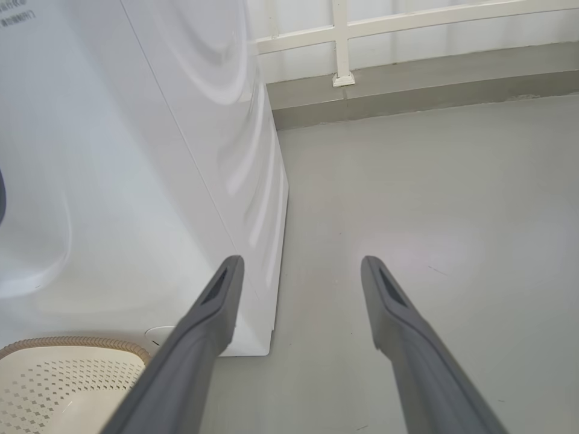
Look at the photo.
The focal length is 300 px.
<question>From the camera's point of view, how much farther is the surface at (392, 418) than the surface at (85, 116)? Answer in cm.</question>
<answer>Approximately 17.9 centimetres.</answer>
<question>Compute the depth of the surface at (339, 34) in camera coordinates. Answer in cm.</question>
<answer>Approximately 100.9 centimetres.</answer>
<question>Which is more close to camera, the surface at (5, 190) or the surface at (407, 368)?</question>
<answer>The surface at (407, 368).</answer>
